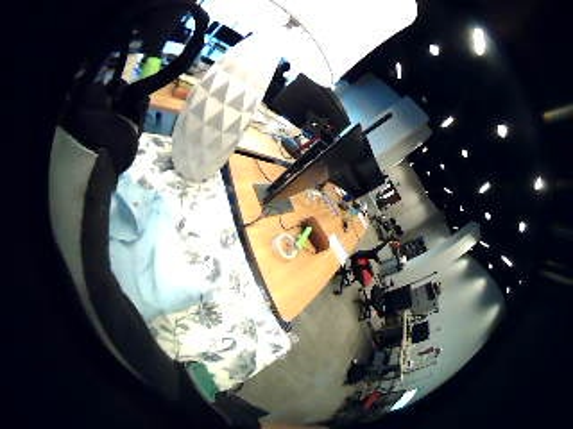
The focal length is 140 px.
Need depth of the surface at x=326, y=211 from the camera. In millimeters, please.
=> 1051 mm.
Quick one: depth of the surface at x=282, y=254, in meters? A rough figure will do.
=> 0.53 m.
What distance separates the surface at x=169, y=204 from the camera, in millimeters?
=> 288 mm.
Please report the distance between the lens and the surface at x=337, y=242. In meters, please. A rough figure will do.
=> 0.90 m.
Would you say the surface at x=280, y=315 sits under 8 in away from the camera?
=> No.
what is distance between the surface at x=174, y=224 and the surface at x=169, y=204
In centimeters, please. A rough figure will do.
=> 6 cm.
